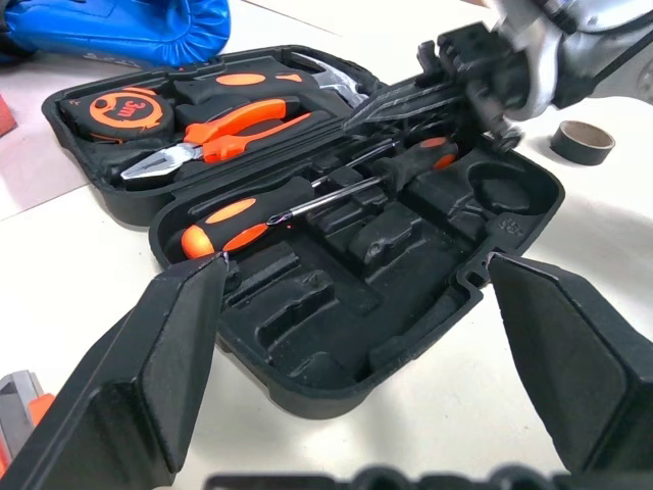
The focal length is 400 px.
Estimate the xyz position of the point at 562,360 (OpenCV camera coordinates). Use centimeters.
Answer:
(4.3, 2.1, 7.3)

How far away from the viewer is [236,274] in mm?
179

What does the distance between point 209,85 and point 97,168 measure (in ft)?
0.375

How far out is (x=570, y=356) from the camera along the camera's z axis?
7.0cm

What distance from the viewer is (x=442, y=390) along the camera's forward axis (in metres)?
0.173

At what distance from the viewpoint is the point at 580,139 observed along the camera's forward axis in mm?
356

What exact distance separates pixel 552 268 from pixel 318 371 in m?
0.102

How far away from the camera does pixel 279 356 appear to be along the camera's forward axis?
0.169 m

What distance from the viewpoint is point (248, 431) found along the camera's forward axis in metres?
0.151

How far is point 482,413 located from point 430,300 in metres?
0.055

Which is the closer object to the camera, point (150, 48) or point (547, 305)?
point (547, 305)

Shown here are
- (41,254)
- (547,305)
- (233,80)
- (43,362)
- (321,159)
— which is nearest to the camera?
(547,305)

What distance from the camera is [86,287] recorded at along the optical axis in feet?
0.603

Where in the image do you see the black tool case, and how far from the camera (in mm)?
(307, 307), 181 mm

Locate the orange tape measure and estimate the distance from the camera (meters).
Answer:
(120, 107), 0.249 meters

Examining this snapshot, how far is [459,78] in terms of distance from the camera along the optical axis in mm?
221

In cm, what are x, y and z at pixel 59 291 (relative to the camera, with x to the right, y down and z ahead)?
(-11.9, 2.0, 18.1)

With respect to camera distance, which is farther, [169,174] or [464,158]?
[464,158]
